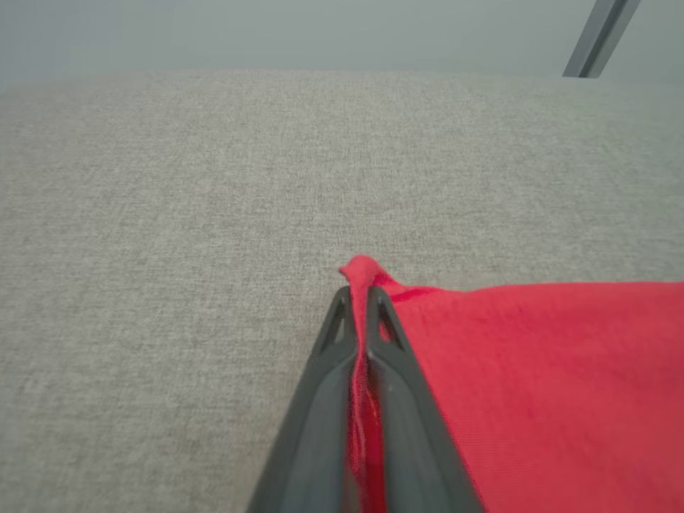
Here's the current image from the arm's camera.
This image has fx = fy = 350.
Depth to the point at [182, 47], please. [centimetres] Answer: 49.6 centimetres
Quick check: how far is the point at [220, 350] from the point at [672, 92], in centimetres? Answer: 33.2 centimetres
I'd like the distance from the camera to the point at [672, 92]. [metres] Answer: 0.228 metres
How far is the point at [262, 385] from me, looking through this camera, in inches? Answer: 4.1 inches
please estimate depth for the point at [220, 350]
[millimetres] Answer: 112 millimetres
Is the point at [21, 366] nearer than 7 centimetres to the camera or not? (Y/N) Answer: N
